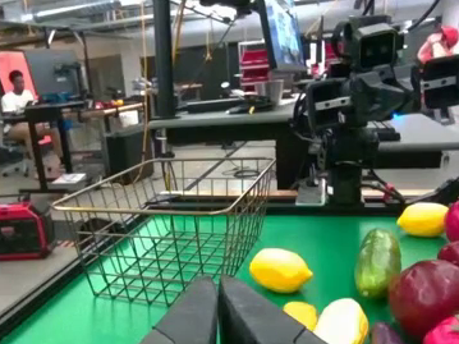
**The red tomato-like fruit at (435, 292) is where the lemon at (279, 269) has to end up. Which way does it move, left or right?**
right

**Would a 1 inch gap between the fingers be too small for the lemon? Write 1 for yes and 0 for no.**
1

